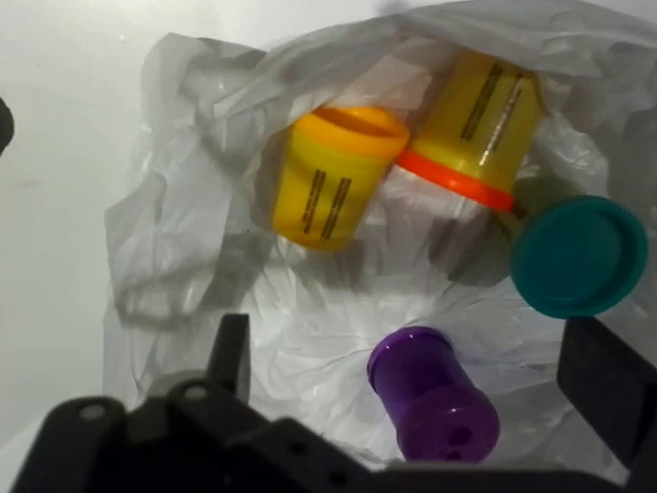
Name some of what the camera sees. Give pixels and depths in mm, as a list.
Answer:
- teal lid [580,256]: 236 mm
- purple container [434,398]: 253 mm

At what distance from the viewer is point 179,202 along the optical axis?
0.196 m

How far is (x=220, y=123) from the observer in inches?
7.48

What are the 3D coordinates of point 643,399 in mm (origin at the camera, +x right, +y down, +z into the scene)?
(67, 33, 128)

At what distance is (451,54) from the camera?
0.224 metres

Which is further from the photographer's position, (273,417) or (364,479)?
(273,417)

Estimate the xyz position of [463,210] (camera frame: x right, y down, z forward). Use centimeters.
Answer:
(6.3, -1.7, 27.7)

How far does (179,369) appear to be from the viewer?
21.2cm

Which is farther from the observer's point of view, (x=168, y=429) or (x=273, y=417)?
(x=273, y=417)

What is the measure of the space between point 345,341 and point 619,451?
174mm

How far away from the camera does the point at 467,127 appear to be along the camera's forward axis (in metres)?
0.224

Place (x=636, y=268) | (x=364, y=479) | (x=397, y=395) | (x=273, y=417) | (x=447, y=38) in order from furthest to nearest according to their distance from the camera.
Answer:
(x=273, y=417) → (x=397, y=395) → (x=636, y=268) → (x=447, y=38) → (x=364, y=479)

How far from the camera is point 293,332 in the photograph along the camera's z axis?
0.295 metres

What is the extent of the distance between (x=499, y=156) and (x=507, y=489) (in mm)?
155

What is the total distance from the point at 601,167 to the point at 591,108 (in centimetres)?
4.4

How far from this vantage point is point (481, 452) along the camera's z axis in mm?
263

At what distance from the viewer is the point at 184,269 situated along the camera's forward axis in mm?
196

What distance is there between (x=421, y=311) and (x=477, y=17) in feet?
0.473
